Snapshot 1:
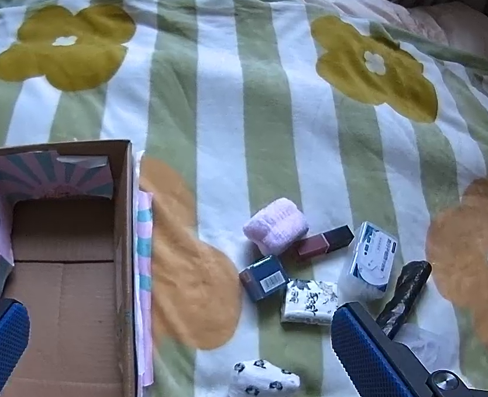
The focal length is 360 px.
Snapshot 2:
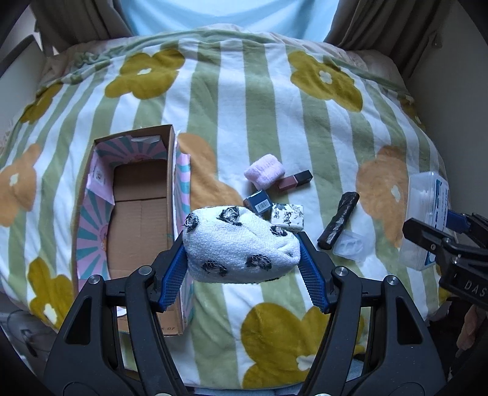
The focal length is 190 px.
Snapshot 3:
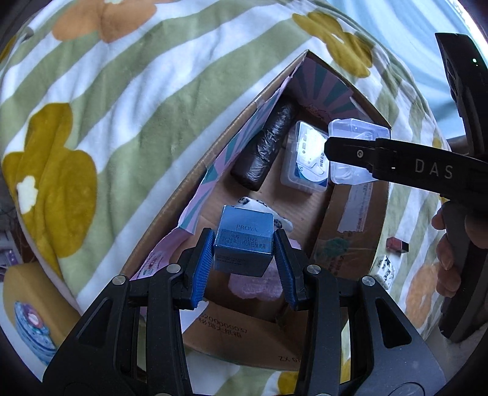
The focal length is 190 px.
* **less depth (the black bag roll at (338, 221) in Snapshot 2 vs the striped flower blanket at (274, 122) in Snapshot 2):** black bag roll
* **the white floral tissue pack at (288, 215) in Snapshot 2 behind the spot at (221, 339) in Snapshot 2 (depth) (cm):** 10.7
